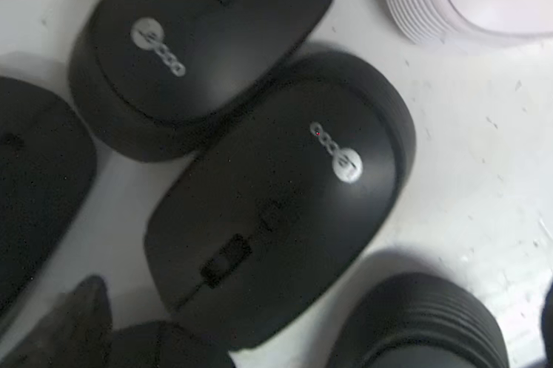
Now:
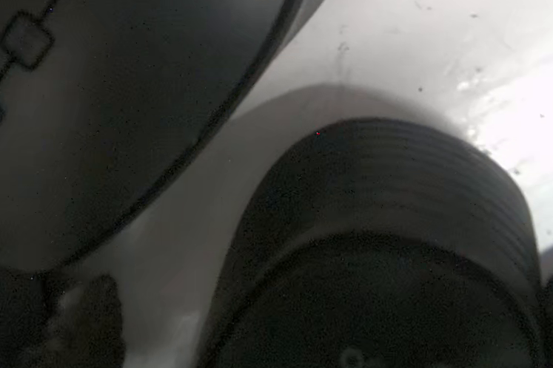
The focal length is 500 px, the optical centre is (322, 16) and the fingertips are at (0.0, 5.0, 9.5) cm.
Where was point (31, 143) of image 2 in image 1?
[258, 270]
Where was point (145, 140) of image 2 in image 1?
[314, 274]
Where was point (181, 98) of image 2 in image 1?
[335, 252]
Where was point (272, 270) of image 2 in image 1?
[374, 354]
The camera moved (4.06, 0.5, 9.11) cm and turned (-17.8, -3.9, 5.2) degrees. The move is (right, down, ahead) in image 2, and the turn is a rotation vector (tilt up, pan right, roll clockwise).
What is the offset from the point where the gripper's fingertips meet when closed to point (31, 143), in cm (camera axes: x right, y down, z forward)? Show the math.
Same point in image 1: (258, 270)
Lens distortion: small
Without the rotation = (258, 270) rotated by (17.8, 3.9, -5.2) degrees = (311, 98)
Disparity in x = 311 − 31 = 280 px
Pixels from centre = 311 − 322 = -11 px
Depth = (focal length × move right − pixels from centre × move ahead) / disparity = (500 × 4.06 − (-11) × 9.11) / 280 = (2030 − (-100.21)) / 280 = 2130.21 / 280 = 7.6 cm
Right of the camera = (x − centre x) × depth / focal length = (31 − 322) × 7.6 / 500 = -4.4 cm
Down from the camera = (y − centre y) × depth / focal length = (143 − 16) × 7.6 / 500 = 1.9 cm
From the fingertips = (right, down, depth) − fingertips = (-4.4, 1.9, 7.6) − (0.0, 5.0, 9.5) = (-4.4, -3.1, -1.9) cm
If I closed now, would that point be between the fingertips? no
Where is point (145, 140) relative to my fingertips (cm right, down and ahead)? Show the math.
Same point in image 1: (314, 274)
Lens distortion: small
Without the rotation = (314, 274) rotated by (17.8, 3.9, -5.2) degrees = (362, 98)
Disparity in x = 362 − 145 = 217 px
Pixels from centre = 362 − 322 = 40 px
Depth = (focal length × move right − pixels from centre × move ahead) / disparity = (500 × 4.06 − 40 × 9.11) / 217 = (2030 − 364.4) / 217 = 1665.6 / 217 = 7.7 cm
Right of the camera = (x − centre x) × depth / focal length = (145 − 322) × 7.7 / 500 = -2.7 cm
Down from the camera = (y − centre y) × depth / focal length = (140 − 16) × 7.7 / 500 = 1.9 cm
From the fingertips = (right, down, depth) − fingertips = (-2.7, 1.9, 7.7) − (0.0, 5.0, 9.5) = (-2.7, -3.1, -1.8) cm
If I closed now, would that point be between the fingertips? no
